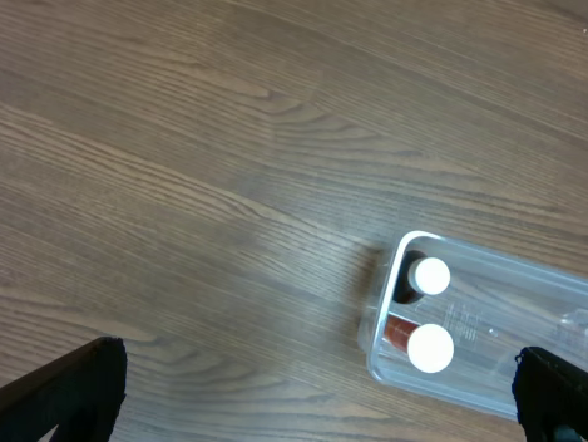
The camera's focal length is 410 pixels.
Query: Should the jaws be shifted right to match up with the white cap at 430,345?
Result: Yep
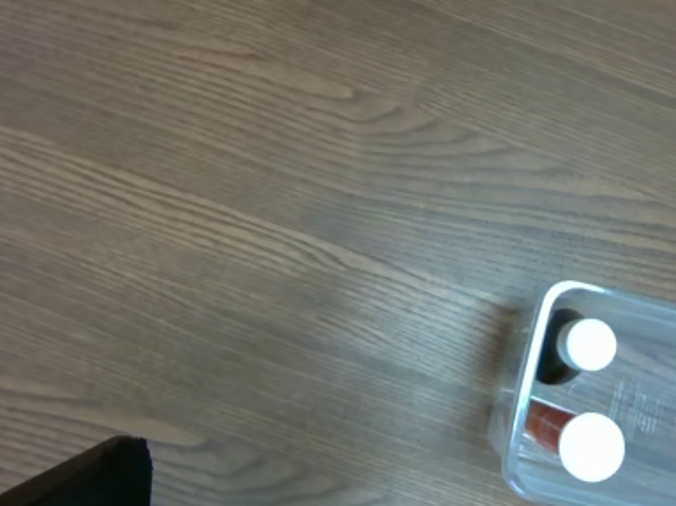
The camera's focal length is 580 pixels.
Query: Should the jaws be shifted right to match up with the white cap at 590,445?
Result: Yep
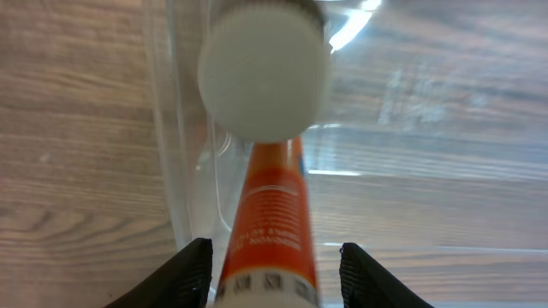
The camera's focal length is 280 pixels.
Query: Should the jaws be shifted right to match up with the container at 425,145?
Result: Yep
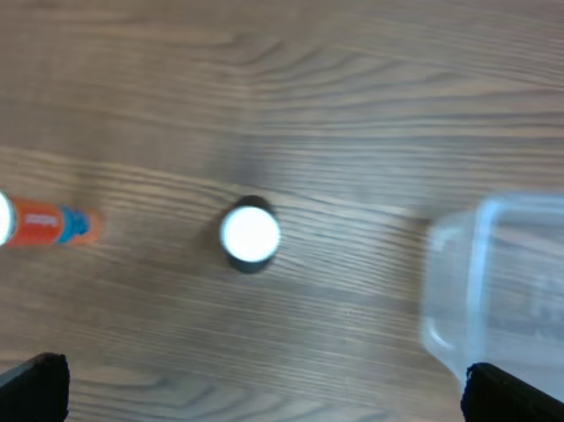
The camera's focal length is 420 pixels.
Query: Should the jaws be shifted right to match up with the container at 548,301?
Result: Yep
